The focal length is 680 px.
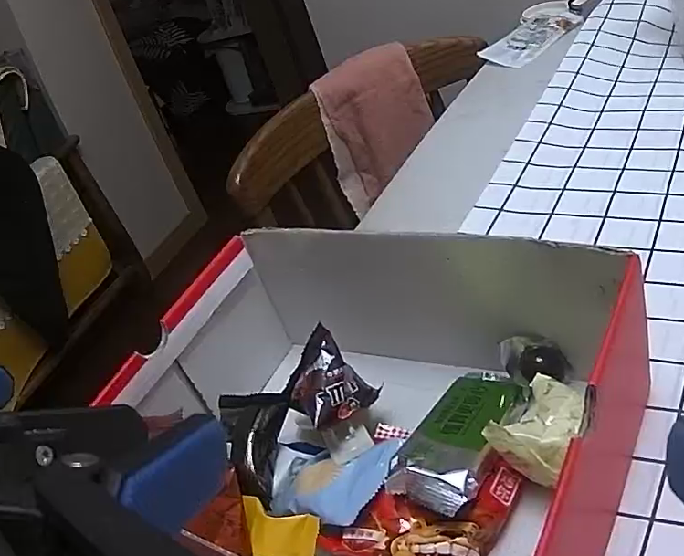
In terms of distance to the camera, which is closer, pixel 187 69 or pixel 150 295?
pixel 150 295

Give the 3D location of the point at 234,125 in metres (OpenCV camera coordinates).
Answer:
(-0.543, -0.742, 3.273)

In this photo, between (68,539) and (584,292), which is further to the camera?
(584,292)

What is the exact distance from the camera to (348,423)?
1.320 ft

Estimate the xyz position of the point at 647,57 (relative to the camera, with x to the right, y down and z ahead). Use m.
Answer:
(0.366, -0.272, 0.739)

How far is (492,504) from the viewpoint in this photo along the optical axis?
339 mm

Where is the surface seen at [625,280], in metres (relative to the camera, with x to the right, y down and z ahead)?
(0.138, 0.002, 0.312)

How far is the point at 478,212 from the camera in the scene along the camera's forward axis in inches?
23.33

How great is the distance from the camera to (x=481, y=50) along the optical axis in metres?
0.874

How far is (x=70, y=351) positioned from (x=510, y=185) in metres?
1.624

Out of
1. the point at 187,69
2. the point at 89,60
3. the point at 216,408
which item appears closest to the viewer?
the point at 216,408

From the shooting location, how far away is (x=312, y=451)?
1.395ft

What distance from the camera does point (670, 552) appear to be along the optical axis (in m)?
0.298

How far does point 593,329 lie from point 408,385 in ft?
0.456

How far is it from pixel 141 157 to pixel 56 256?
1.919ft

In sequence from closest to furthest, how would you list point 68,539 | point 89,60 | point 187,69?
point 68,539 < point 89,60 < point 187,69

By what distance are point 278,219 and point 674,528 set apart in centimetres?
67.6

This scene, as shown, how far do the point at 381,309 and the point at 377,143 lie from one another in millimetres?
524

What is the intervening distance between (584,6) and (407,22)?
41.4 centimetres

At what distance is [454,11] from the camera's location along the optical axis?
116.0 cm

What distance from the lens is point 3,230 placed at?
1638 mm

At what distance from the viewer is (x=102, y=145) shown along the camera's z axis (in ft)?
6.784

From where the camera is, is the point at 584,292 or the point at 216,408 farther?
the point at 216,408
